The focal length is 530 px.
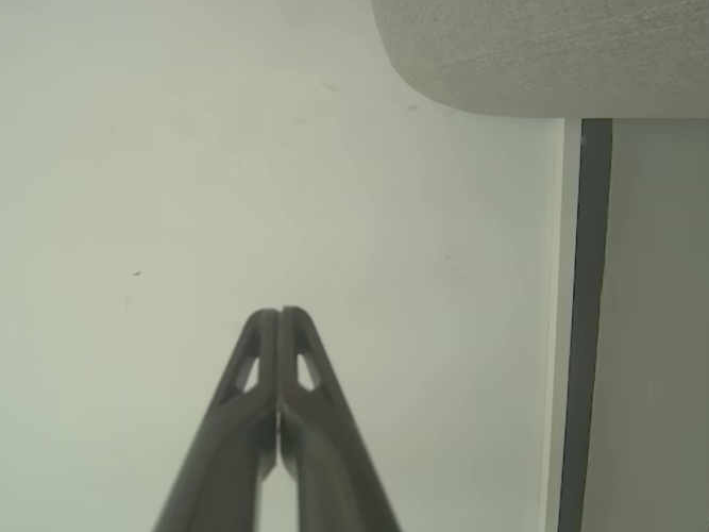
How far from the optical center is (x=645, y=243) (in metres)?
0.602

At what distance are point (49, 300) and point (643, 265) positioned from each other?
2.167 ft

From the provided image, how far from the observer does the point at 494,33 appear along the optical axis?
10.79 inches

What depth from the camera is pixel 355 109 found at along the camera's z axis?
0.567 meters

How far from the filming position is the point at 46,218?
52.0 cm

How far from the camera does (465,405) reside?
27.65 inches

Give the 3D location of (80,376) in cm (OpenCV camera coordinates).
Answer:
(-31.7, 12.8, 57.2)

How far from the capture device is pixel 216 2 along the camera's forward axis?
506 millimetres

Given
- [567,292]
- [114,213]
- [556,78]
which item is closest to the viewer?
[556,78]

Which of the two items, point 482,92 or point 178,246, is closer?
point 482,92

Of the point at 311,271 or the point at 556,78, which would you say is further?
the point at 311,271

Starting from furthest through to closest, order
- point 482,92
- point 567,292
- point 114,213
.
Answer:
point 567,292 → point 114,213 → point 482,92

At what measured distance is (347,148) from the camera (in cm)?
57.6

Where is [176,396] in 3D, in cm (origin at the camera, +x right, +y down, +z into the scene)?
(-21.2, 15.7, 60.6)

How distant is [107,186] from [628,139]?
0.567m

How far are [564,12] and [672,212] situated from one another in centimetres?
41.7

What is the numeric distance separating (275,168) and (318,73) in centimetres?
10.8

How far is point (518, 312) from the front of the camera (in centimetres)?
68.3

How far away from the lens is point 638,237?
612mm

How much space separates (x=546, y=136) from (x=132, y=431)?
602 millimetres

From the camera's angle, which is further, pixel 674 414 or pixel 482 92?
pixel 674 414

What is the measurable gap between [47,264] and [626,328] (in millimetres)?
669

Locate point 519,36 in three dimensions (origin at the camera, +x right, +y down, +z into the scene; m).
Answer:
(0.079, -0.111, 0.260)
